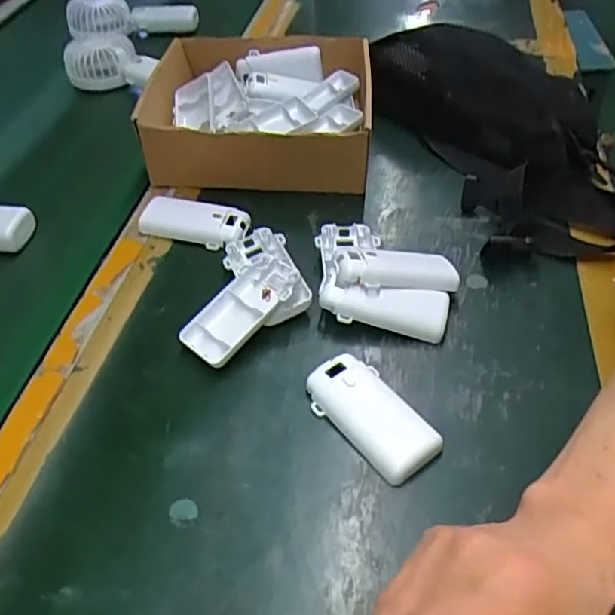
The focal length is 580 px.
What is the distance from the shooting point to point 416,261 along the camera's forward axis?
0.462 m

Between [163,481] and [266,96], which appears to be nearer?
[163,481]

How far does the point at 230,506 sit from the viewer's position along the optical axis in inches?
13.58

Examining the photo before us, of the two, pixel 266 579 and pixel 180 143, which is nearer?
pixel 266 579

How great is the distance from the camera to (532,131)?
0.542m

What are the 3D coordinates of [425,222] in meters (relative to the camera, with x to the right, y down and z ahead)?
(0.106, -0.076, 0.525)

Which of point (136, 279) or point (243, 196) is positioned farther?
point (243, 196)

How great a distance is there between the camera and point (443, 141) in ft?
1.968

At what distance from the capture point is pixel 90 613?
307 mm

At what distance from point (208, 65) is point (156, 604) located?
22.03 inches

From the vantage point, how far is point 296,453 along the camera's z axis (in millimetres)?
366

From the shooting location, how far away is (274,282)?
0.446m

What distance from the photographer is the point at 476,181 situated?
524 millimetres

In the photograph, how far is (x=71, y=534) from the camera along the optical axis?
0.334 metres

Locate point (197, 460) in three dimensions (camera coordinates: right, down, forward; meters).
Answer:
(-0.069, 0.096, 0.366)

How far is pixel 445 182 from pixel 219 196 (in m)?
0.218

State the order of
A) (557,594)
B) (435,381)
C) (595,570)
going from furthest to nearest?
(435,381)
(595,570)
(557,594)

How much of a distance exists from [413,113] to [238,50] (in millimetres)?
211

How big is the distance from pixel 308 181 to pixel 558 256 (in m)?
0.230

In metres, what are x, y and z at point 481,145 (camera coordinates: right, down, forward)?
(0.170, -0.158, 0.572)

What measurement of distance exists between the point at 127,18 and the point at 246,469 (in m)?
0.782

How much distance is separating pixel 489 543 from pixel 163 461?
210mm

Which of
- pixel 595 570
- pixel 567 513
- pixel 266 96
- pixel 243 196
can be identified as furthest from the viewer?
pixel 266 96
